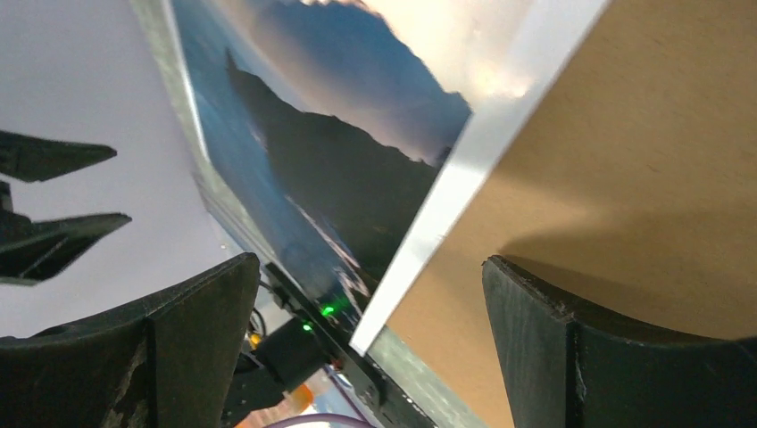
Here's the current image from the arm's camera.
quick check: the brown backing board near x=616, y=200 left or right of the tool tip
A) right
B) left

A

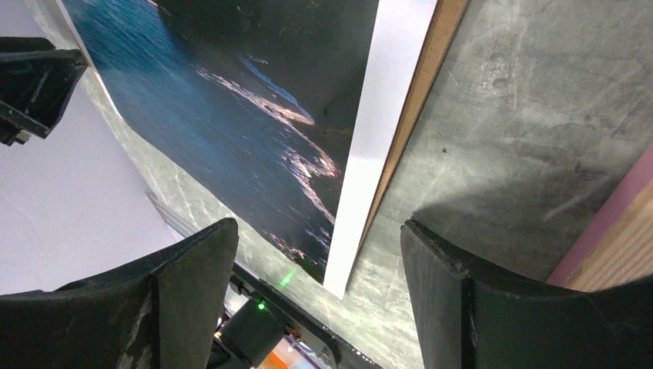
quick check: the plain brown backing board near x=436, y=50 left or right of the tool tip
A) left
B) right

B

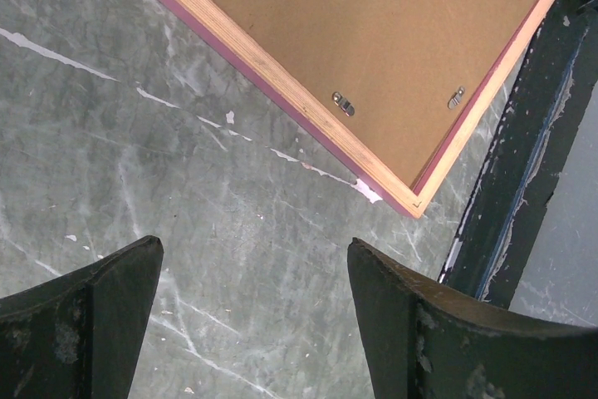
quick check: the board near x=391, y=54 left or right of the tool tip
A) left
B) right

B

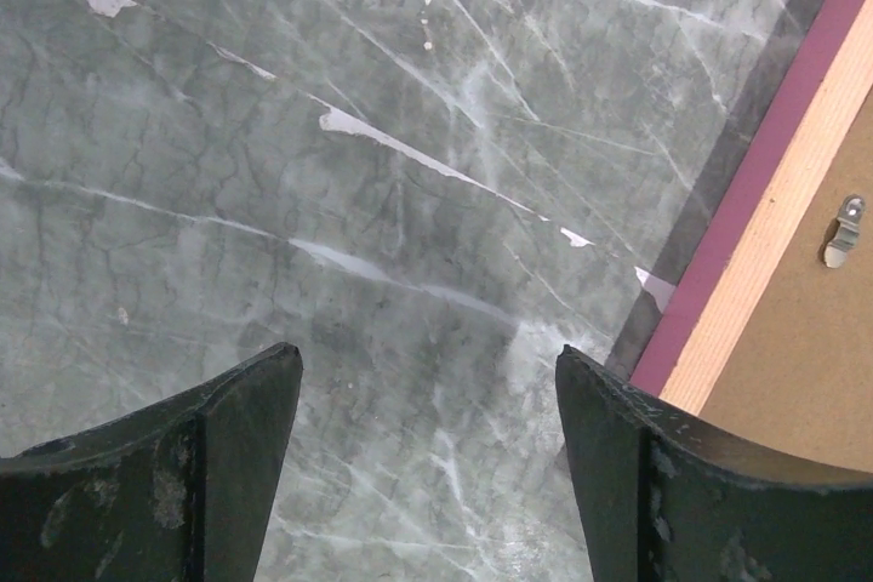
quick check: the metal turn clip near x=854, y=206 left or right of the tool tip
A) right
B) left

A

